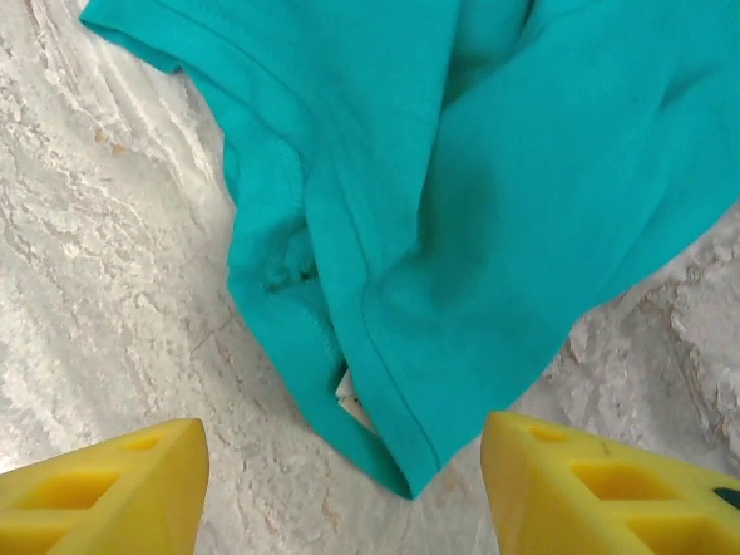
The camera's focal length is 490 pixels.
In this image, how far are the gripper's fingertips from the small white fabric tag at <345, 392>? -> about 91 millimeters
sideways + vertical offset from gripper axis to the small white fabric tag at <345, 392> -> right: 1 millimeter, down: 52 millimeters
